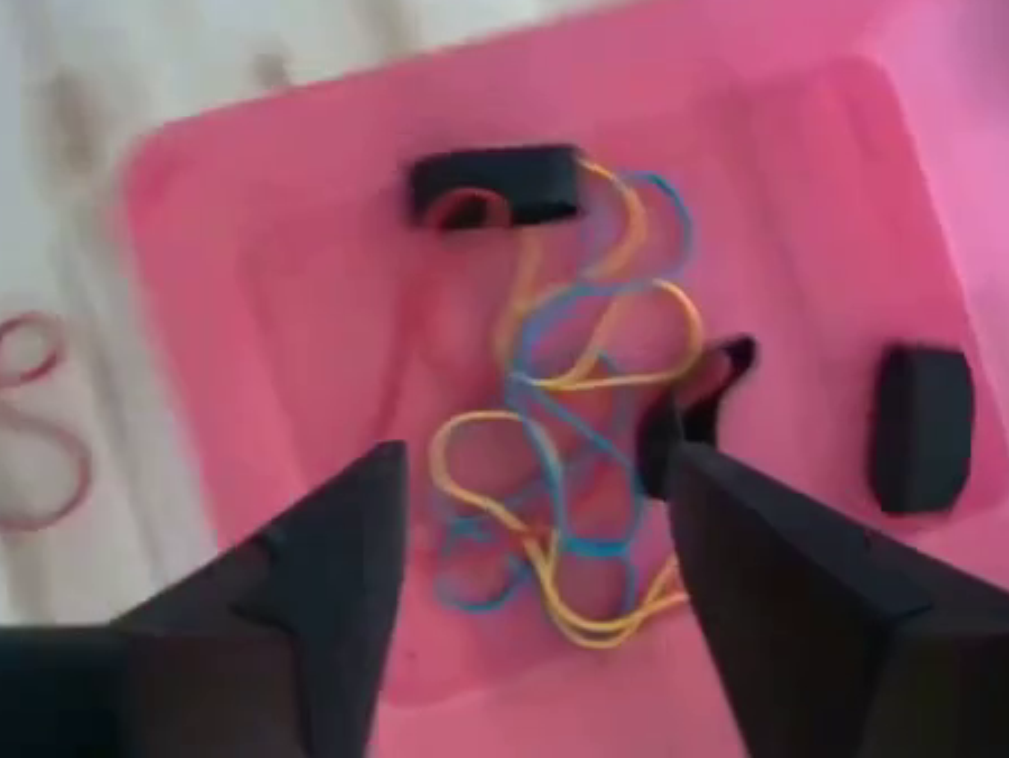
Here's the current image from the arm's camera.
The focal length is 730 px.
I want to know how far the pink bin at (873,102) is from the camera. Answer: 10.0 inches
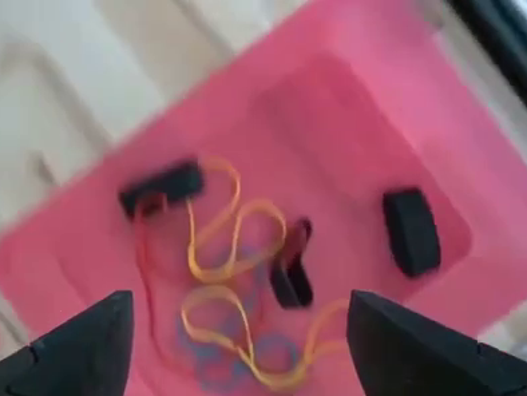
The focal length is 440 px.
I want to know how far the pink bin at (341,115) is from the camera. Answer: 11.3 inches
